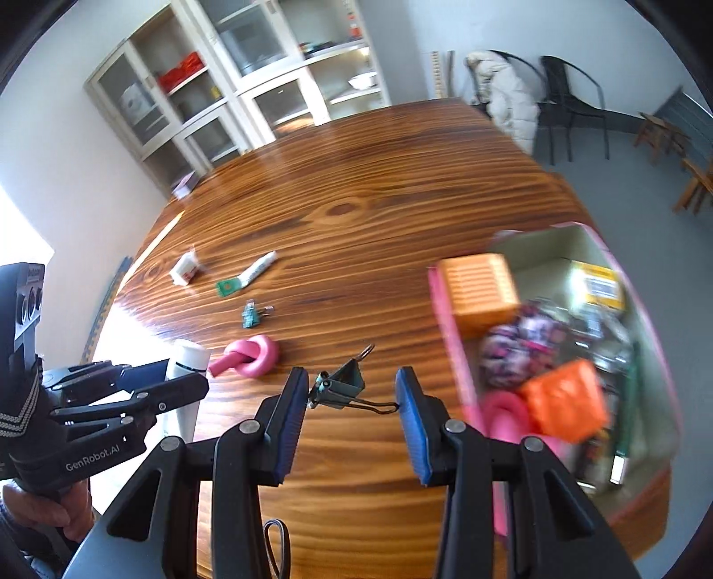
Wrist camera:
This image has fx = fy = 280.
Q1. how far is point <211, 140> from point <497, 205> in real life
A rough figure will do.
A1. Roughly 1.8 m.

Q2. What is the direct line distance between point <398, 273> and point <421, 84>? A rough figure will do.
A2. Roughly 1.9 m.

Q3. Tell me how far it is between point <343, 431> and point <540, 161>. A rough figure will do.
A3. Roughly 2.0 m.

Q4. How far does the camera sit from point <497, 205>? A rough figure will do.
A4. Roughly 0.3 m.

Q5. What's the distance to point <540, 161> from the camera position? A rough figure will do.
A5. Roughly 1.3 m.

Q6. In this photo, does point <190, 96> lie less than 3 m from the point the shot was taken from? Return a boolean.
A6. True

